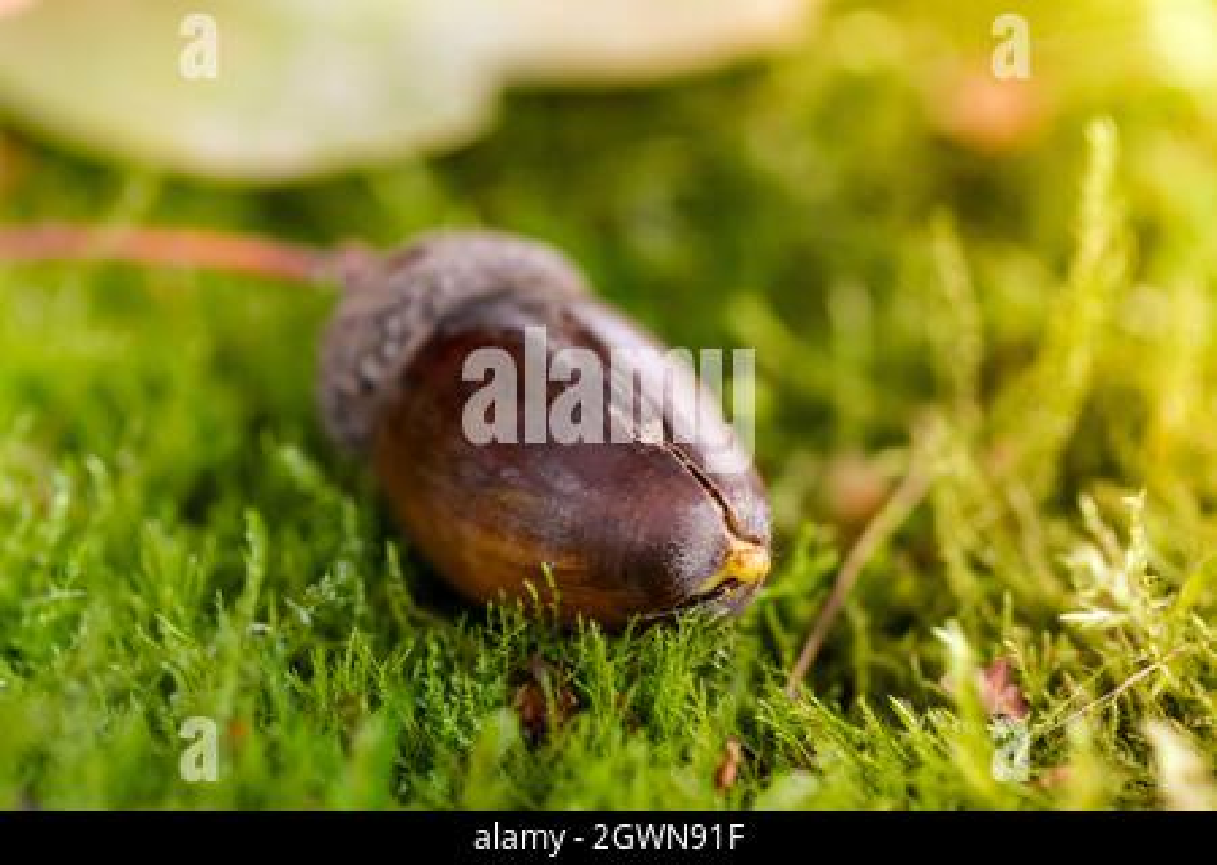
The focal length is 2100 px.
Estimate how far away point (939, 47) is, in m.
0.161
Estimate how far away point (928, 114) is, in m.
0.156
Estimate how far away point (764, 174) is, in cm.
15.1
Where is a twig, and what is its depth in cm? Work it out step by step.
Pixel: (858, 563)
Opposite edges: (788, 696), (920, 460)
Span in pixels = √((920 - 788)² + (696 - 460)²) = 270 px
True span ≈ 1.6 cm
Distance from the camera = focal length × true span / span in pixels = 2100 × 1.6 / 270 = 12.4 cm
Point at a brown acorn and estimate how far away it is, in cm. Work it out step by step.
Pixel: (531, 487)
Opposite edges: (347, 287), (736, 606)
Span in pixels = √((736 - 347)² + (606 - 287)²) = 503 px
True span ≈ 2.6 cm
Distance from the camera = focal length × true span / span in pixels = 2100 × 2.6 / 503 = 10.9 cm
